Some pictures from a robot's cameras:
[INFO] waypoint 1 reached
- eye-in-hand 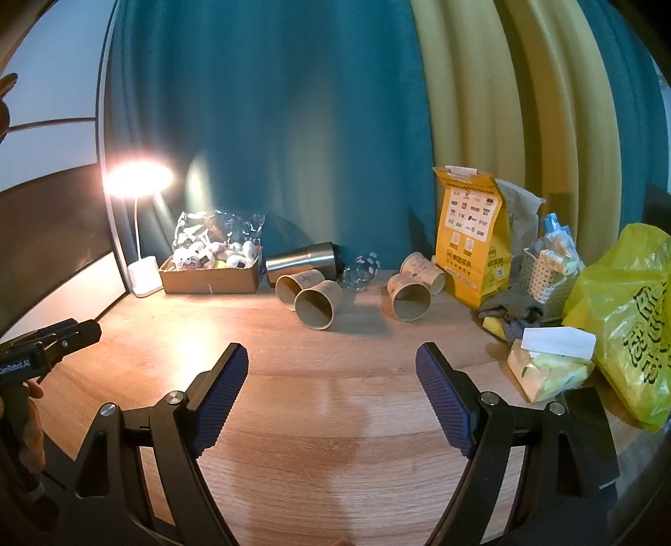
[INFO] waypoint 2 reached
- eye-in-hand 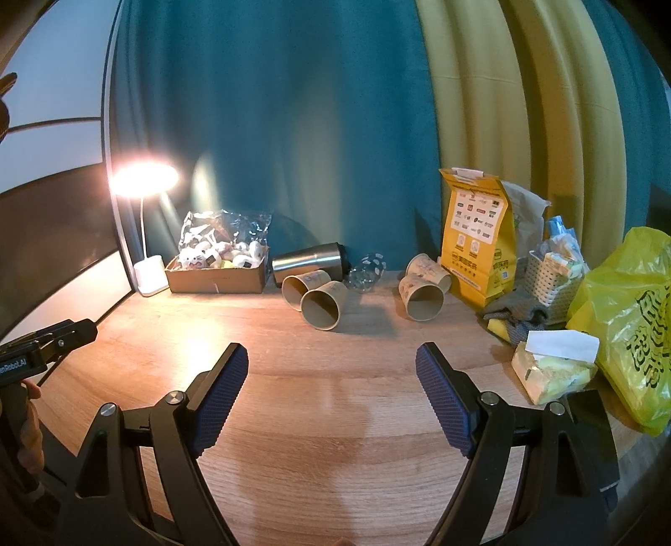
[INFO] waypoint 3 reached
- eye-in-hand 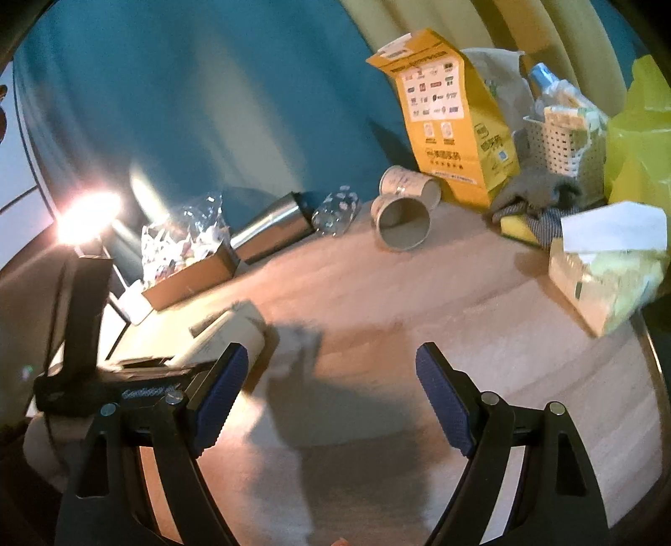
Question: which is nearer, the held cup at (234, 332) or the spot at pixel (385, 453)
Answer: The spot at pixel (385, 453).

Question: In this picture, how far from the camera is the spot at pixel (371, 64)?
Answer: 28.2cm.

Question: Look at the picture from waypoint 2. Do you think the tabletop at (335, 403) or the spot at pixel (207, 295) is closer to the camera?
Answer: The tabletop at (335, 403).

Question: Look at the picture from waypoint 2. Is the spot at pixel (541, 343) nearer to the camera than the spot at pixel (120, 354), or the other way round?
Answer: The spot at pixel (541, 343).

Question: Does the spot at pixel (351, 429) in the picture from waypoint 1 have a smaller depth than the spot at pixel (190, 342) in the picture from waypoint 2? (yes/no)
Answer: Yes.

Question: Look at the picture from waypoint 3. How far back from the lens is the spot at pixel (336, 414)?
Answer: 19.2cm.

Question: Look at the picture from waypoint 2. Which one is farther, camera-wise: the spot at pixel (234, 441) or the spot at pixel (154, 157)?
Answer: The spot at pixel (154, 157).

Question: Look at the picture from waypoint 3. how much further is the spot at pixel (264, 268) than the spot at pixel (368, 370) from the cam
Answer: 24.6cm.

